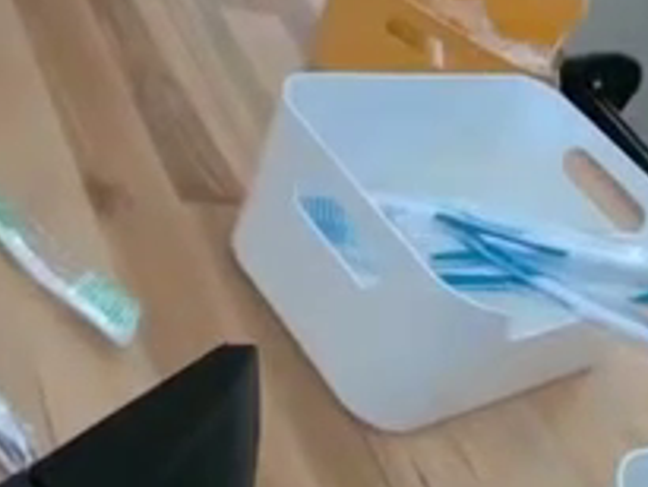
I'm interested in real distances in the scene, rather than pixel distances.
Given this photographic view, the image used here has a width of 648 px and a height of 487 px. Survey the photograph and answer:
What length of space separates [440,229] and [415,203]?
17 millimetres

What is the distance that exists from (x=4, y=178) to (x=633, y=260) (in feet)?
0.886

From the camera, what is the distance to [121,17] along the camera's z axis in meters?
0.571

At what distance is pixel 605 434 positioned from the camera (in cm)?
47.6

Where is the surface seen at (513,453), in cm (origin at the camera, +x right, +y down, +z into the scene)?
(8.2, 9.0, 43.9)

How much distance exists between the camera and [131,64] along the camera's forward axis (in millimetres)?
537

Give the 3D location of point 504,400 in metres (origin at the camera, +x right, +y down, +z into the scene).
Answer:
(0.082, 0.070, 0.462)

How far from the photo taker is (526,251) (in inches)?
17.63

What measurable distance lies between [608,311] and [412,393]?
9.5cm

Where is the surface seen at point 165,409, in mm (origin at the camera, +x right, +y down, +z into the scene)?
(-13, 14, 89)

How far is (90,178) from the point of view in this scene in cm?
45.4

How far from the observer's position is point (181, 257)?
1.445 feet

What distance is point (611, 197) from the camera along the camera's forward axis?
530mm

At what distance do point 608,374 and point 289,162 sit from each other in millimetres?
209

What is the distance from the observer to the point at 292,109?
41.2cm

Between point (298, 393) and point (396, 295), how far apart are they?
6.3cm

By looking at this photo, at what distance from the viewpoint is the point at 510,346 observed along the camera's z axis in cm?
40.0
